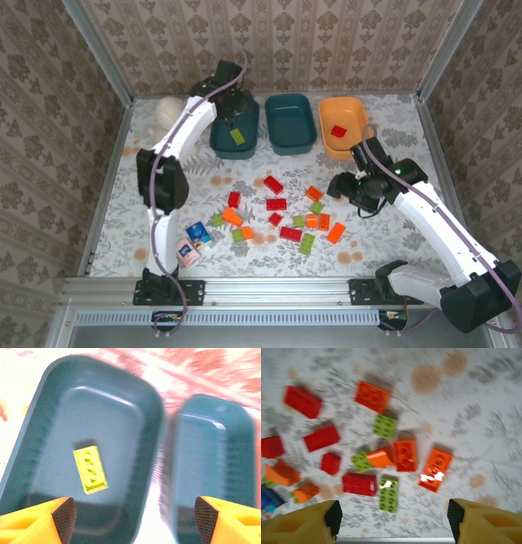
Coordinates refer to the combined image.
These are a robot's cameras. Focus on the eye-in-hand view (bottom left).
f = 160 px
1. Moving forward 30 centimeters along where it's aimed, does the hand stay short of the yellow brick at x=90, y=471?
no
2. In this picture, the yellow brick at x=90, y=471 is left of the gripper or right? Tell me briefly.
The yellow brick at x=90, y=471 is positioned to the gripper's left.
